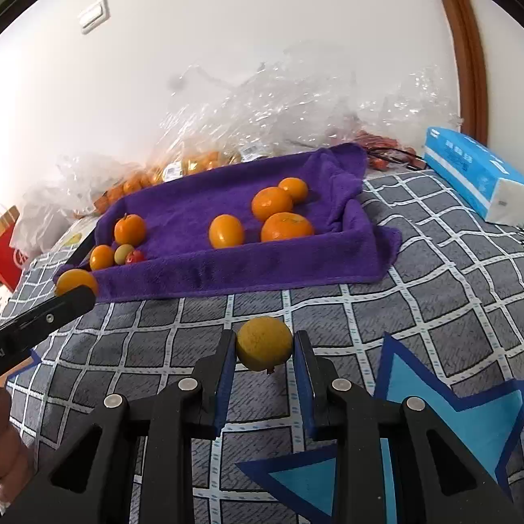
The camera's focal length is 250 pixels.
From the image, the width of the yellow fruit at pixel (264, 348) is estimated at 2.6 cm.
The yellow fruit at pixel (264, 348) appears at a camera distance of 10.6 cm.
